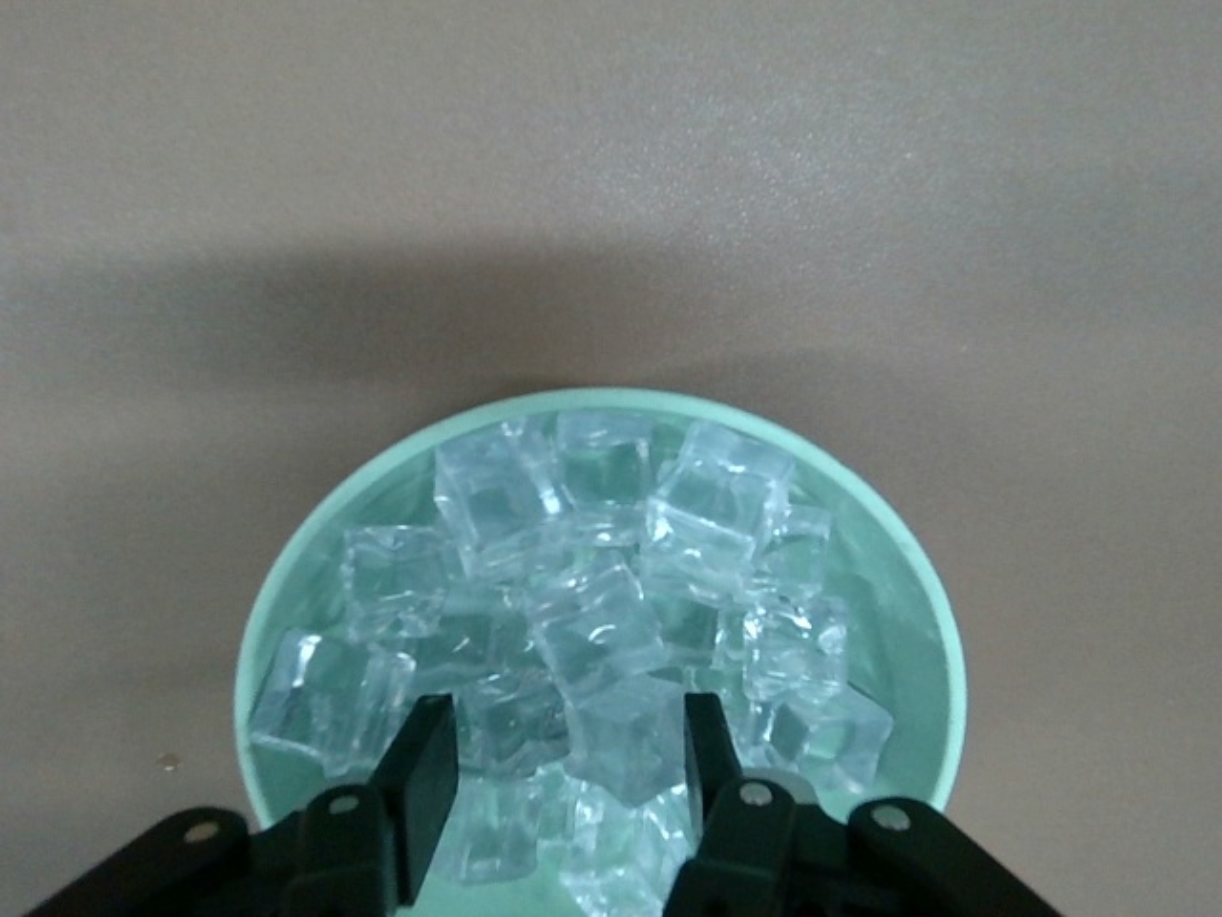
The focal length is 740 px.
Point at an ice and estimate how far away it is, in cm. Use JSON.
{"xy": [631, 726], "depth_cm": 14.8}
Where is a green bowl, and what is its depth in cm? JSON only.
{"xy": [905, 650], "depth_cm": 13.9}
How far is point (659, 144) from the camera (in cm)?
15.7
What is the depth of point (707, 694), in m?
0.15
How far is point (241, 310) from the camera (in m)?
0.17
